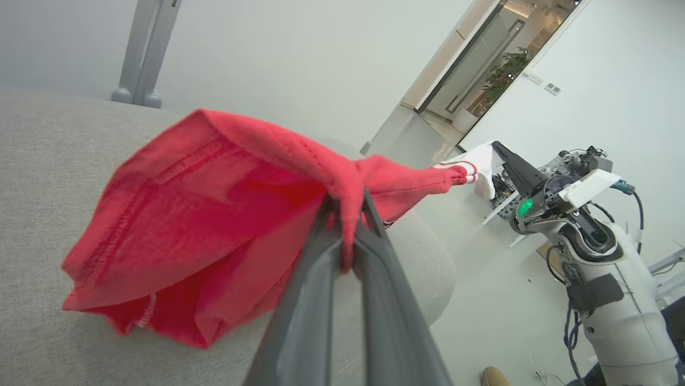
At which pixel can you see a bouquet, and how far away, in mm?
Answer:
bouquet not visible
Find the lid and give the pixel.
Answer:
not found
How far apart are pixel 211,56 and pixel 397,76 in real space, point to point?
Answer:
roughly 782 mm
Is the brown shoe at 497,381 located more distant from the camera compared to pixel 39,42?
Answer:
yes
